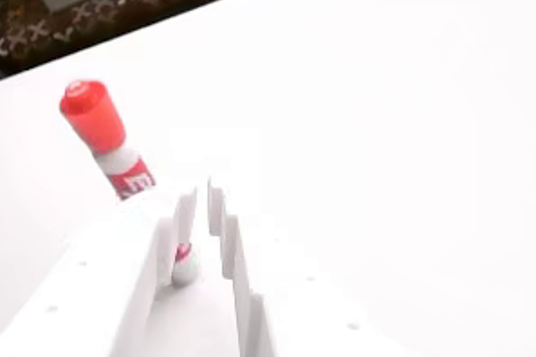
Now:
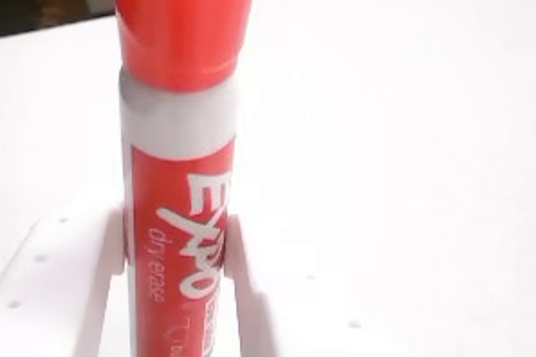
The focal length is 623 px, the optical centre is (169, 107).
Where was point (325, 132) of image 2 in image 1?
[230, 120]
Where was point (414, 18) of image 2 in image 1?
[278, 31]
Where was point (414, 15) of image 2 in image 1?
[277, 28]
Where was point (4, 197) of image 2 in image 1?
[47, 192]
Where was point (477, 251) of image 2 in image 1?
[308, 177]
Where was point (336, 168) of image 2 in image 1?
[237, 142]
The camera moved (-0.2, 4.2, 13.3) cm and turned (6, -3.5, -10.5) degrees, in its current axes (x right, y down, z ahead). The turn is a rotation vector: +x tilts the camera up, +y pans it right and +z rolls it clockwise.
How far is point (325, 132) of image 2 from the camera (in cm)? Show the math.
In image 1: (230, 120)
Lens distortion: small
With the camera's turn undone = (230, 120) rotated by (-6, 3.5, 10.5) degrees = (260, 200)
Shift in y = 200 - 132 = 68 px
Pixels from centre = 200 - 107 = 93 px
Depth = (focal length * move down - pixels from centre * move ahead) / shift = (623 * 4.2 - 93 * 13.3) / 68 = (2616.6 - 1236.9) / 68 = 1379.7 / 68 = 20.3 cm
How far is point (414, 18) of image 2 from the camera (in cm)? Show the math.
In image 1: (278, 31)
Lens distortion: small
With the camera's turn undone = (278, 31) rotated by (-6, 3.5, 10.5) degrees = (323, 120)
Shift in y = 120 - 18 = 102 px
Pixels from centre = 120 - 107 = 13 px
Depth = (focal length * move down - pixels from centre * move ahead) / shift = (623 * 4.2 - 13 * 13.3) / 102 = (2616.6 - 172.9) / 102 = 2443.7 / 102 = 24.0 cm
